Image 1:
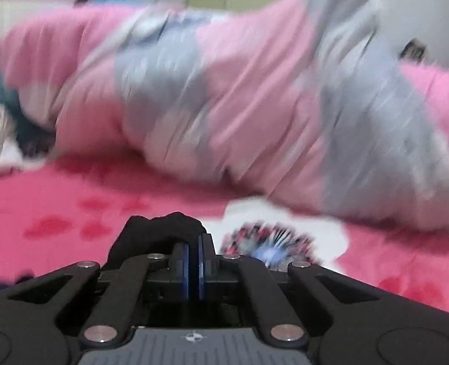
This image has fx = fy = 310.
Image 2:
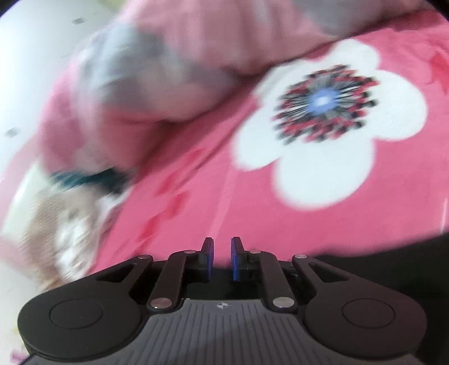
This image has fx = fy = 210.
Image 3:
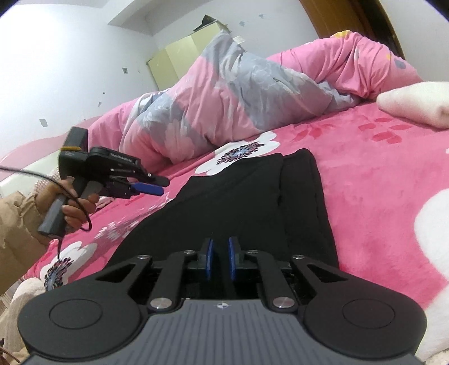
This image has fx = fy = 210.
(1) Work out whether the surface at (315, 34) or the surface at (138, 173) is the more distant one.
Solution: It would be the surface at (315, 34).
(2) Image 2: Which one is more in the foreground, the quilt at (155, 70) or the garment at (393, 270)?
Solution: The garment is nearer the lens.
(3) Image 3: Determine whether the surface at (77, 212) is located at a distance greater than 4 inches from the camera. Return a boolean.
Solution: True
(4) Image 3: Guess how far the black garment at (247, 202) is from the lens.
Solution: The camera is 7.7 inches from the black garment at (247, 202).
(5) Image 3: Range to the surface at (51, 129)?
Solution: Estimated at 43.9 inches.
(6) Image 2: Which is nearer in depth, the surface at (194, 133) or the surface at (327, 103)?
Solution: The surface at (327, 103) sits closer.
